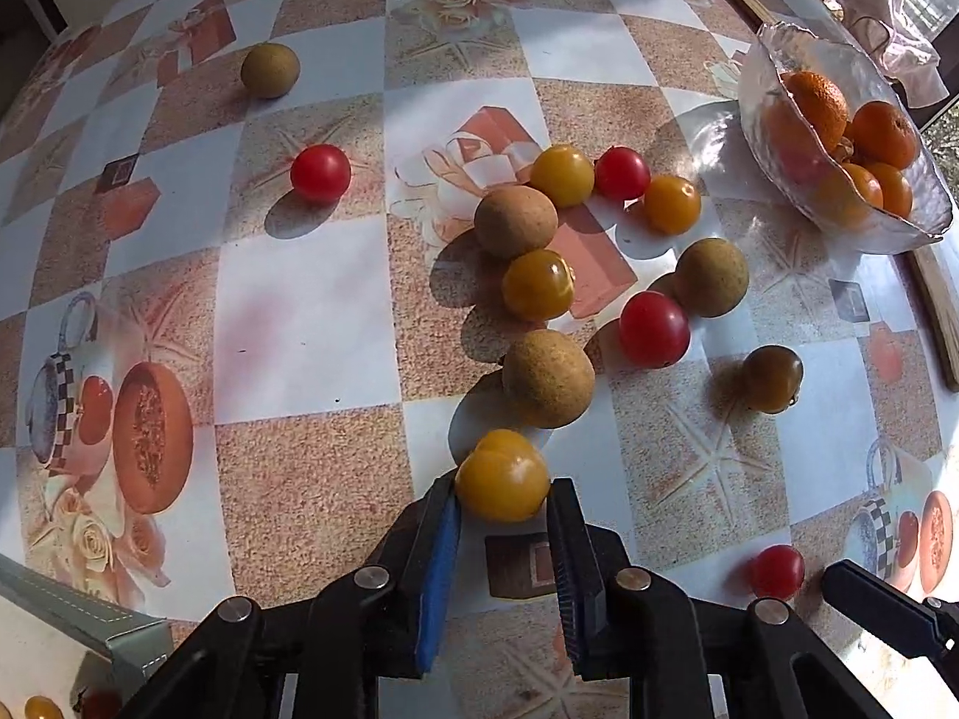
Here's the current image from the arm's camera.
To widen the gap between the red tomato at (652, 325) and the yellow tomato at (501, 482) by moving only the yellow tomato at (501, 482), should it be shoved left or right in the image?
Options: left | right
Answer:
left
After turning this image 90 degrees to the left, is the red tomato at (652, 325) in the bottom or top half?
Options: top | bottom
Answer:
top
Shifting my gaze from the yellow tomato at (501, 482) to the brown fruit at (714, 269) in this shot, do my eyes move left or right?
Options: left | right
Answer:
right
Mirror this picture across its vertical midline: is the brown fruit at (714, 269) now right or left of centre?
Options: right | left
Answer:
left
